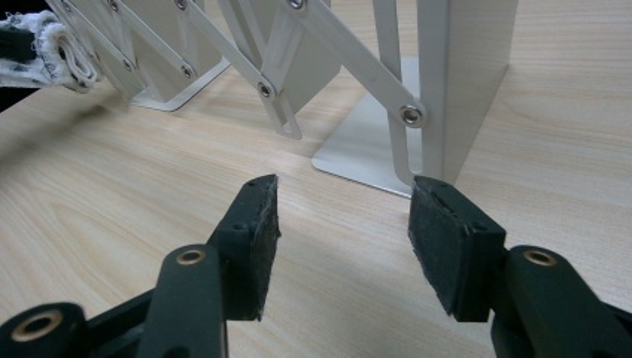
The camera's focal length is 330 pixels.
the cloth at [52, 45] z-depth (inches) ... 11.5
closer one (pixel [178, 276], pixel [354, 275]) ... pixel [178, 276]
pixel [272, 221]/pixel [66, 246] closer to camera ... pixel [272, 221]
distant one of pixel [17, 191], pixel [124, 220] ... pixel [17, 191]
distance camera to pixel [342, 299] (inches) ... 5.6
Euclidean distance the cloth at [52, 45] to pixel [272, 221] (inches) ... 13.0
